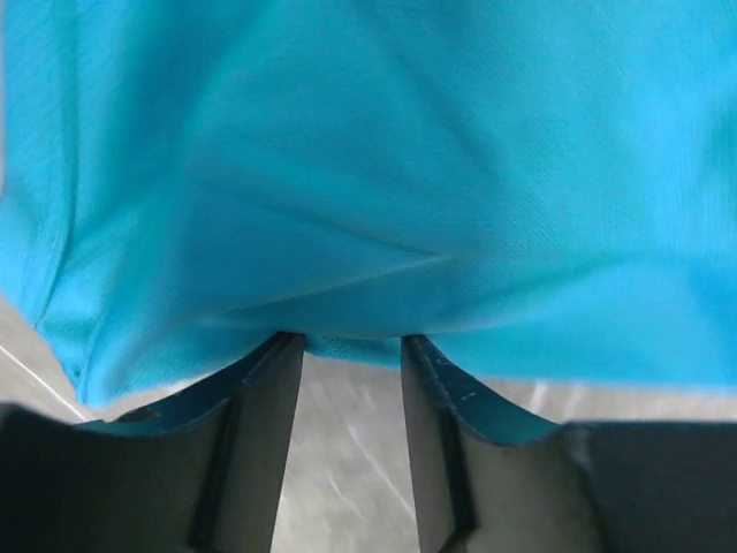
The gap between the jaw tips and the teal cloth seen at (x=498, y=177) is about 6.7 centimeters.
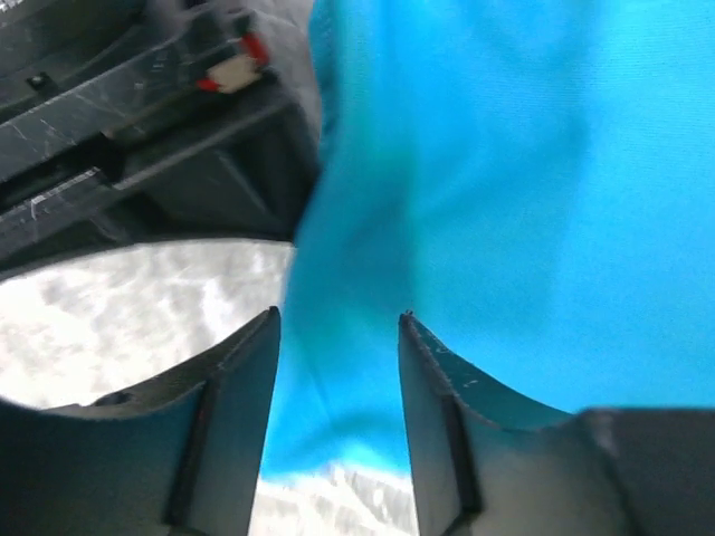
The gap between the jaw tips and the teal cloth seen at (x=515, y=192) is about 10.1 centimeters.
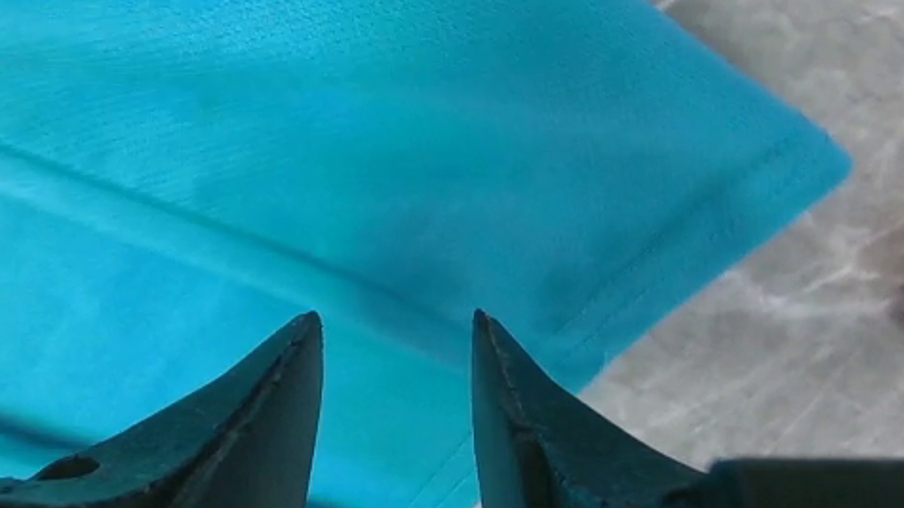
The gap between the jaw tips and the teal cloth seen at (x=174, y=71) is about 6.8 centimeters.
